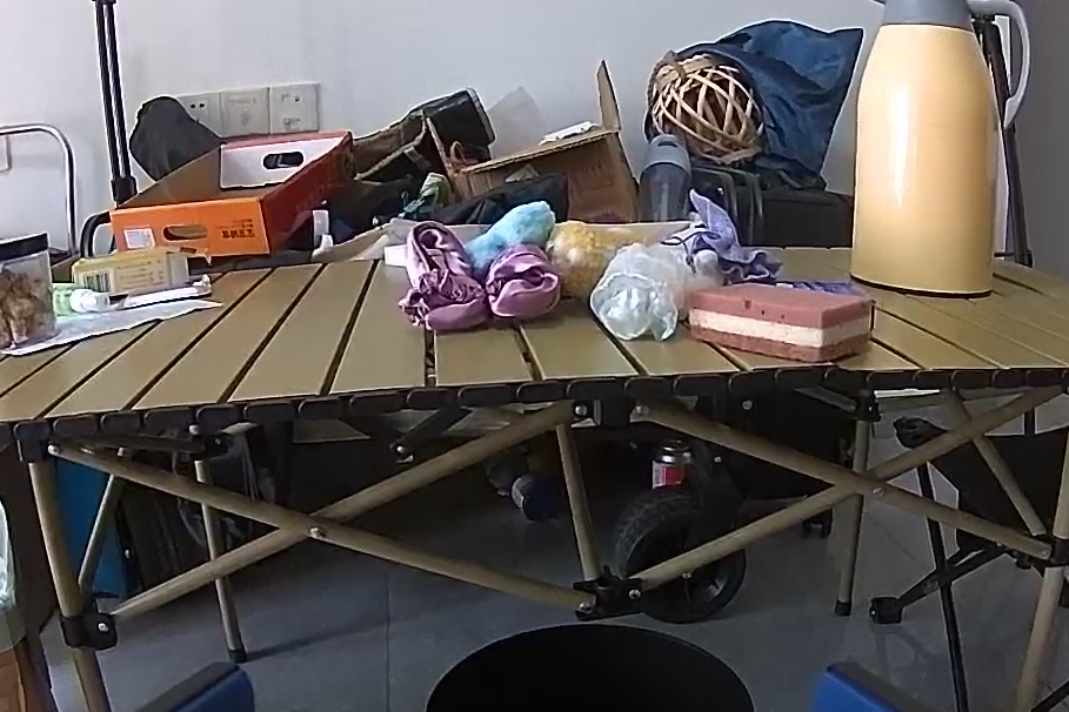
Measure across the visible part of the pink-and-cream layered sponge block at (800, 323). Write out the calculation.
Actual size: about 12.3 cm
Endpoints: (686, 320), (873, 325)
Size in the image = sqrt((873 - 686)^2 + (325 - 320)^2) = 187 px
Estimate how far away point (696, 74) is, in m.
1.372
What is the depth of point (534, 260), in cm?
60.0
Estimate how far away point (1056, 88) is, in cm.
226.3
